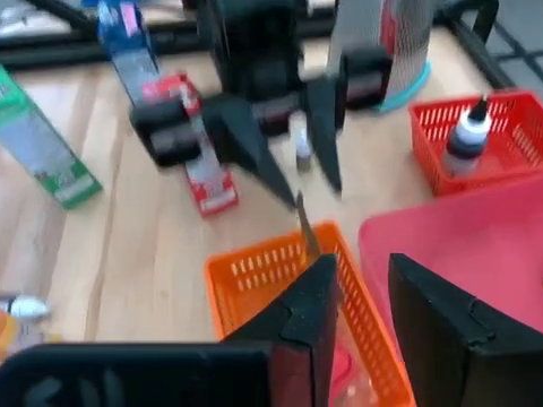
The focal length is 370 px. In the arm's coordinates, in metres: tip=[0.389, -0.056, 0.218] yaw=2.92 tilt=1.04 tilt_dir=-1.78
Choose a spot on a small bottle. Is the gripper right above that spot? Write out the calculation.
Small bottle: at (467, 135)
Going straight down, the gripper lands: below the image
Gap right in the image ≈ 0.113 m
Gap up in the image ≈ 0.199 m
Image right, in the arm's axes = (cos(yaw), sin(yaw)) = (cos(2.92), sin(2.92)) = (-0.976, 0.220)
Image up, in the arm's axes = (-sin(yaw), cos(yaw)) = (-0.220, -0.976)
Move = gap right · image right + gap up · image up = 0.113 · (-0.976, 0.220) + 0.199 · (-0.220, -0.976) = (-0.154, -0.169) m
Target = tip + move = (0.389, -0.056) + (-0.154, -0.169) = (0.235, -0.225) m
Distance to move = √((-0.154)² + (-0.169)²) = 0.229 m
Lined up (within 0.02 m)? 0.229 ≥ 0.02, so no
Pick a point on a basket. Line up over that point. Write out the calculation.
Basket: at (258, 277)
Going straight down, the gripper lands: below the image
Gap right in the image ≈ -0.073 m
Gap up in the image ≈ 0.097 m
Image right, in the arm's axes = (cos(yaw), sin(yaw)) = (cos(2.92), sin(2.92)) = (-0.976, 0.220)
Image up, in the arm's axes = (-sin(yaw), cos(yaw)) = (-0.220, -0.976)
Move = gap right · image right + gap up · image up = -0.073 · (-0.976, 0.220) + 0.097 · (-0.220, -0.976) = (0.050, -0.111) m
Target = tip + move = (0.389, -0.056) + (0.050, -0.111) = (0.439, -0.167) m
Distance to move = √(0.050² + (-0.111)²) = 0.122 m
Already lined up (within 0.02 m)? 0.122 ≥ 0.02, so no
